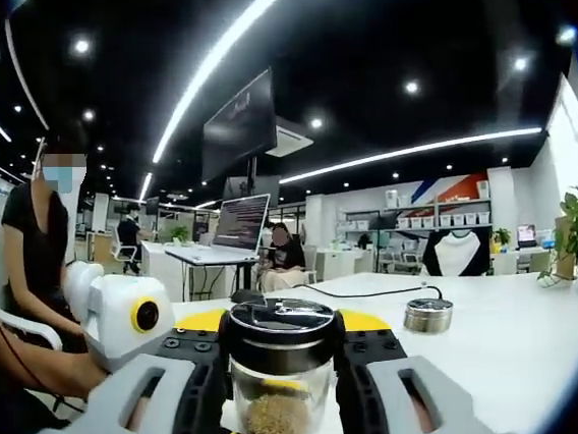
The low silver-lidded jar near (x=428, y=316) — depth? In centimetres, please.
15.3 cm.
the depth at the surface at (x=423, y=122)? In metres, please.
2.872 m.
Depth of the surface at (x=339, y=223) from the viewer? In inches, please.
227.4 in.
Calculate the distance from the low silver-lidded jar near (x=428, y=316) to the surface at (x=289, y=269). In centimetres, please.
215.2 cm.
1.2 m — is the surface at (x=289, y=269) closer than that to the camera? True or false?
False.
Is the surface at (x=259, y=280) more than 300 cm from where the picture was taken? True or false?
False.
